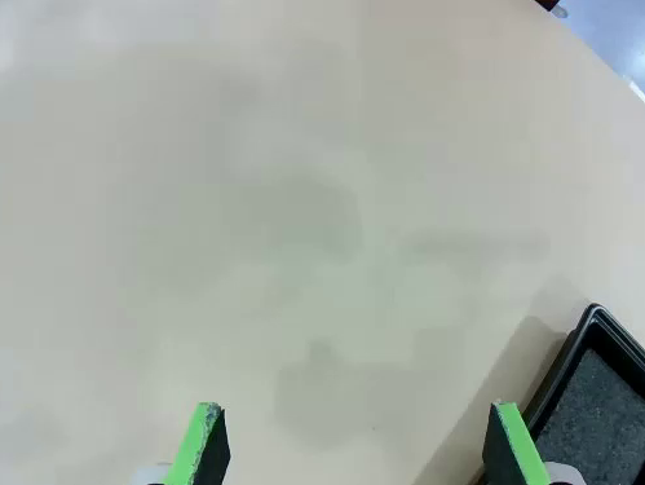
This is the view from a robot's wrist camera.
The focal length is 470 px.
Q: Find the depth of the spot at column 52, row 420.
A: About 219 millimetres.
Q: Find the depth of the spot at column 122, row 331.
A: About 236 millimetres.
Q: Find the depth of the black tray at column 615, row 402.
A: About 249 millimetres.
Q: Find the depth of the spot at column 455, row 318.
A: About 258 millimetres.
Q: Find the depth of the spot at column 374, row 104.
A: About 283 millimetres.
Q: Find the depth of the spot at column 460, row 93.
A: About 293 millimetres.
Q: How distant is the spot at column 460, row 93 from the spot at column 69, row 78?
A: About 261 millimetres.
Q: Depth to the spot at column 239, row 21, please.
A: About 287 millimetres.
